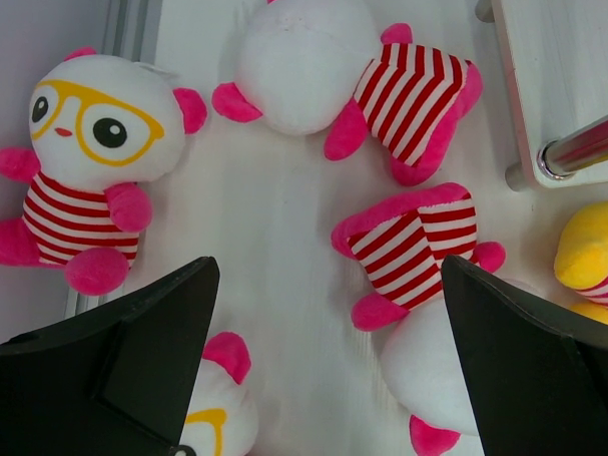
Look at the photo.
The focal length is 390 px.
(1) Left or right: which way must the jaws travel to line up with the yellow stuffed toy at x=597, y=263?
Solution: right
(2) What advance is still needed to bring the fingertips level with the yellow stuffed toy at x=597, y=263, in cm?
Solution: 6.8
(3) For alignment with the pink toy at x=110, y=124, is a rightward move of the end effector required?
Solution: No
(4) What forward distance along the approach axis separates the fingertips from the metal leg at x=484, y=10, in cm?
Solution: 28.3
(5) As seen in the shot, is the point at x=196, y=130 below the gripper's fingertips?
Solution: No
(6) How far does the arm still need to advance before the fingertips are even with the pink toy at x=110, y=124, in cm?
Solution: 14.2
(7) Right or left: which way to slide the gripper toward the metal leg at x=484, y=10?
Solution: right
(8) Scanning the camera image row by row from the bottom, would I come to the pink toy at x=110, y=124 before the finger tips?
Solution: No
